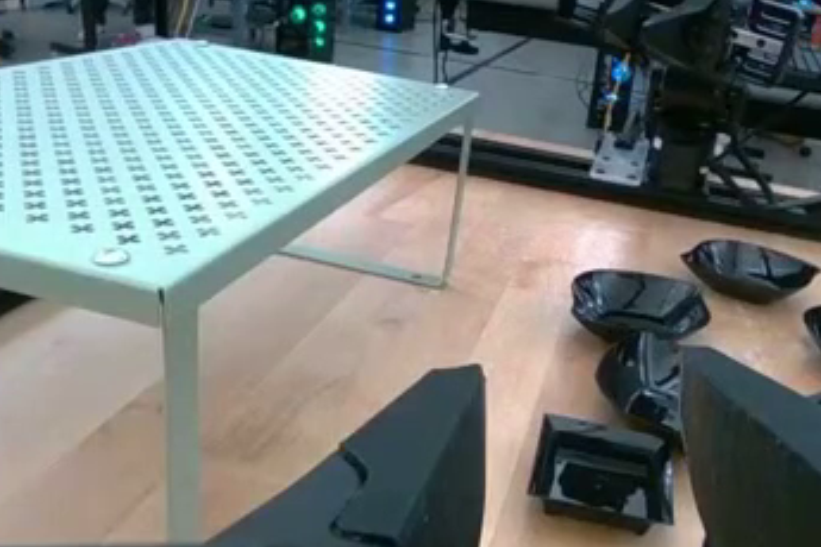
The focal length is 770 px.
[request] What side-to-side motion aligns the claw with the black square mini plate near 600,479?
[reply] 3.2 centimetres right
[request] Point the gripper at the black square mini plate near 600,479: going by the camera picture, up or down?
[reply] down
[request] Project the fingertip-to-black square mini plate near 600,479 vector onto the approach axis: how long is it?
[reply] 18.9 centimetres
